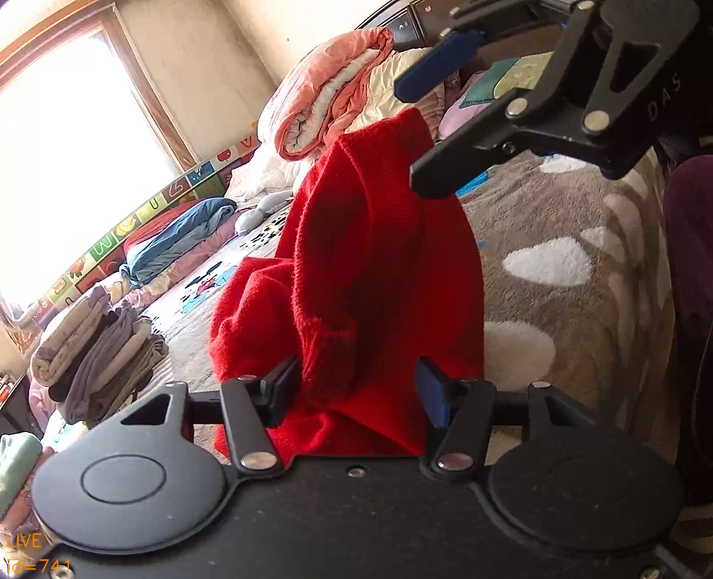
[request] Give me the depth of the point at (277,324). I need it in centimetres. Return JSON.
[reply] {"answer_cm": 15.3}
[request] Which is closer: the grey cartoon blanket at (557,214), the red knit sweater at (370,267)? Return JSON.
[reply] {"answer": "red knit sweater"}
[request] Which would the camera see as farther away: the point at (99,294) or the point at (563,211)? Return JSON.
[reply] {"answer": "point at (99,294)"}
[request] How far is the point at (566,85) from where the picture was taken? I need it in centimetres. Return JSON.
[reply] {"answer_cm": 7.5}
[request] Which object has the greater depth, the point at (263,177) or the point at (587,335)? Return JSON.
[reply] {"answer": "point at (263,177)"}
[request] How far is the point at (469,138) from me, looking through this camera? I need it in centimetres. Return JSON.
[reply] {"answer_cm": 10.3}
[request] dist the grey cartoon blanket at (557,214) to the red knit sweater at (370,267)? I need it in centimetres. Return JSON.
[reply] {"answer_cm": 25.9}
